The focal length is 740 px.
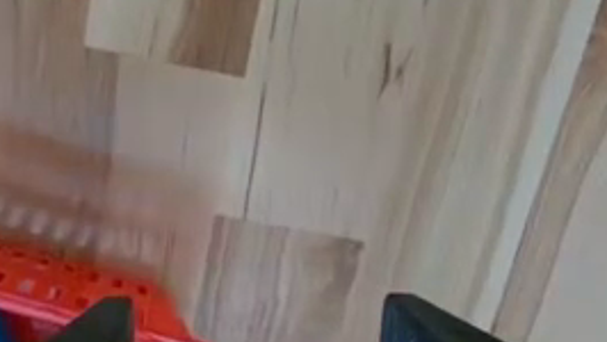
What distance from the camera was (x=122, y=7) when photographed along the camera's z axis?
0.190 meters

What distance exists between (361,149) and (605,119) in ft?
0.221

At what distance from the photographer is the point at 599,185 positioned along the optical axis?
221 mm

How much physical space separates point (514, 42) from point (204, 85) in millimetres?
83

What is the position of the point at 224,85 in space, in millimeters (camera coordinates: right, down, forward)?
(-22, -23, 199)

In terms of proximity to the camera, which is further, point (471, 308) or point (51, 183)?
point (471, 308)

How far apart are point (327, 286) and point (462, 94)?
2.57 inches

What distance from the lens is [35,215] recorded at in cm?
20.0

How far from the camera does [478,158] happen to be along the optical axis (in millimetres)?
214

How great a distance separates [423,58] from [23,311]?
0.398 ft

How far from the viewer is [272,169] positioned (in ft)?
0.677

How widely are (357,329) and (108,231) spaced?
0.259 feet

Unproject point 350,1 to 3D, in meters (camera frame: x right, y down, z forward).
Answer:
(0.011, -0.044, 0.198)

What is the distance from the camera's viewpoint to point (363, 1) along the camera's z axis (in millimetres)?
198

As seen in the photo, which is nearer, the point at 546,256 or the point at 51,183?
the point at 51,183

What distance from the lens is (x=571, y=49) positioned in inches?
8.25

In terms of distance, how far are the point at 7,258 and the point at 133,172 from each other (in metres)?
0.041

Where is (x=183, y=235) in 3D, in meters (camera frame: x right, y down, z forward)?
(-0.034, 0.019, 0.208)

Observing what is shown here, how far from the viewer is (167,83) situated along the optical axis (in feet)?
0.645

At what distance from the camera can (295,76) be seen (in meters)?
0.201
